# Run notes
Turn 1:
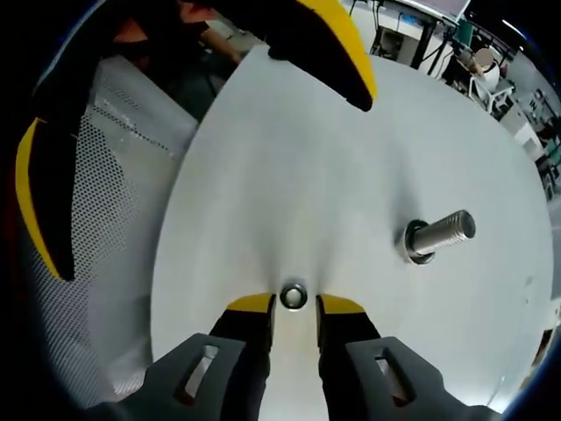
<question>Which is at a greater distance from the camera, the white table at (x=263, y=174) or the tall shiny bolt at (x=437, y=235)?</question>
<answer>Of the two, the white table at (x=263, y=174) and the tall shiny bolt at (x=437, y=235), the farther is the white table.</answer>
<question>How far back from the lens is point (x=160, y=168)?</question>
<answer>From the viewpoint of this photo, point (x=160, y=168) is 15.6 cm away.</answer>
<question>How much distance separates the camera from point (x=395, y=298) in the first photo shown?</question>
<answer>The depth of point (x=395, y=298) in the first photo shown is 11.7 cm.</answer>
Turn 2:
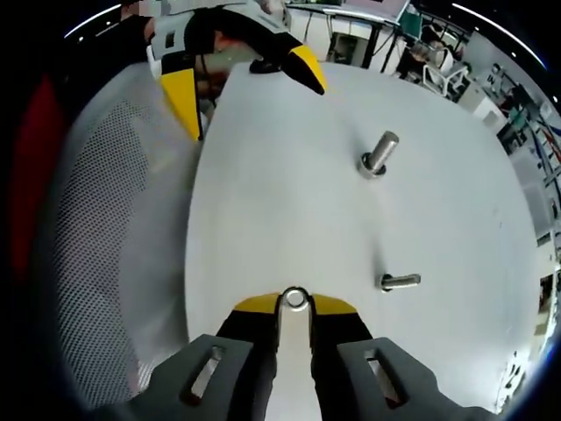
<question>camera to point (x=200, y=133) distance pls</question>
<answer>The z-distance from the camera to point (x=200, y=133) is 9.1 cm.</answer>
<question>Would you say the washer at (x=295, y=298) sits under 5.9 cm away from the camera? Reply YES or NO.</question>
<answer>NO.</answer>
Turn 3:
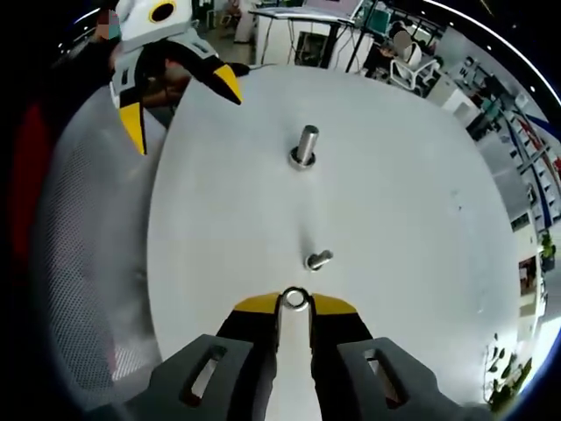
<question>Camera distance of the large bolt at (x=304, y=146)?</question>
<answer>The large bolt at (x=304, y=146) is at a depth of 21.4 cm.</answer>
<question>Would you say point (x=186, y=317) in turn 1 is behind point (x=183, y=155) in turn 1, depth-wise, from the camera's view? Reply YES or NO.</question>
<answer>NO.</answer>
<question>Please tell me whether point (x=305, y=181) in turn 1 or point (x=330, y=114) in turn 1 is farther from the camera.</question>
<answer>Of point (x=305, y=181) in turn 1 and point (x=330, y=114) in turn 1, the more remote from the camera is point (x=330, y=114) in turn 1.</answer>
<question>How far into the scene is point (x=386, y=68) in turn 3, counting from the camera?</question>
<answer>The distance between the lens and point (x=386, y=68) in turn 3 is 135.5 cm.</answer>
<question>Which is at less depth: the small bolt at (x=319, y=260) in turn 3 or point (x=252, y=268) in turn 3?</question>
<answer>From the camera's viewpoint, the closer of the small bolt at (x=319, y=260) in turn 3 and point (x=252, y=268) in turn 3 is the small bolt at (x=319, y=260) in turn 3.</answer>
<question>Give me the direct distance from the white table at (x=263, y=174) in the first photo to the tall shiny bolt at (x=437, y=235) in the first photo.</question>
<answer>A string stretched from the white table at (x=263, y=174) in the first photo to the tall shiny bolt at (x=437, y=235) in the first photo would measure 13.9 cm.</answer>
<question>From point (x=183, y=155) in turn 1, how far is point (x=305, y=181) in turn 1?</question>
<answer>Measured in 3D, the distance from point (x=183, y=155) in turn 1 to point (x=305, y=181) in turn 1 is 13.7 cm.</answer>
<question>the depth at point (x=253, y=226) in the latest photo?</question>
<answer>The range from the camera to point (x=253, y=226) in the latest photo is 21.5 cm.</answer>
